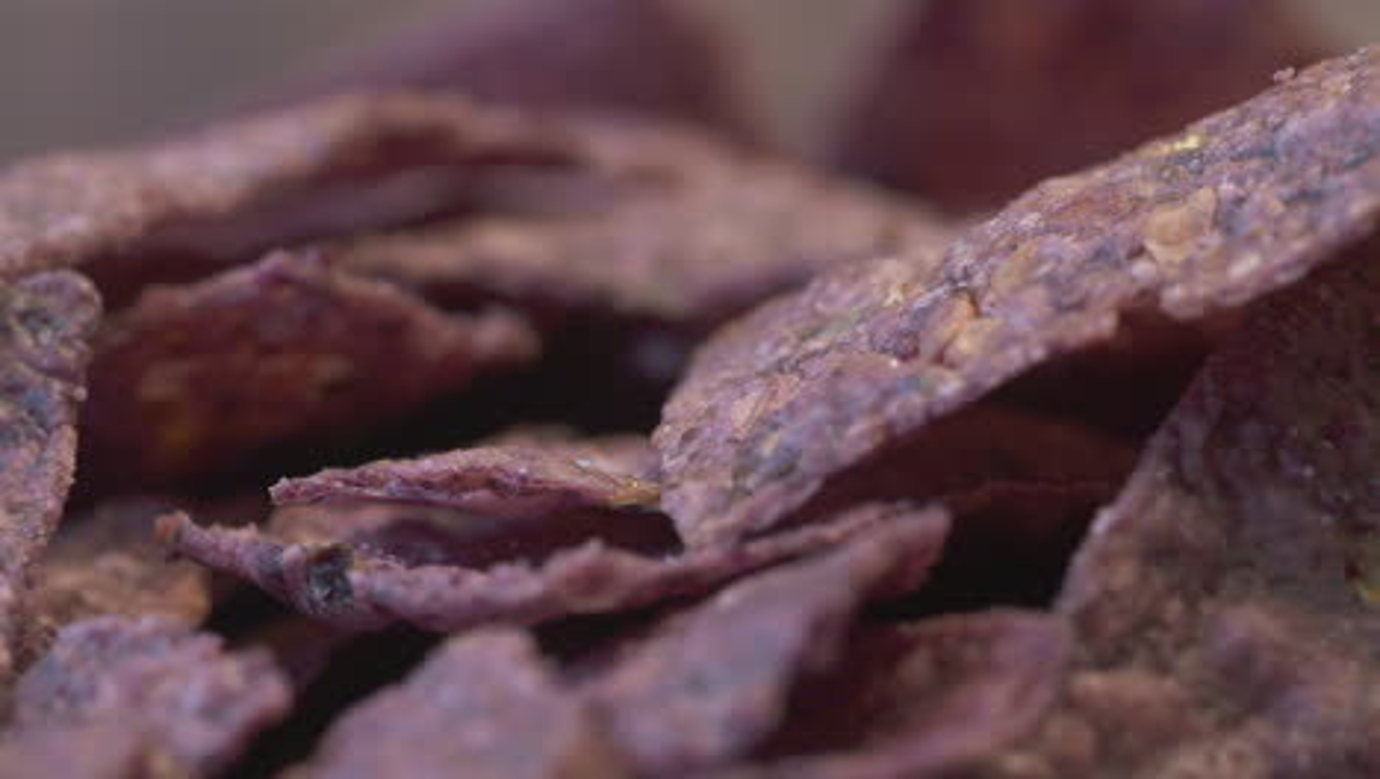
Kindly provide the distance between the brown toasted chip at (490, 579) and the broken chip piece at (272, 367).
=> 4.8 centimetres
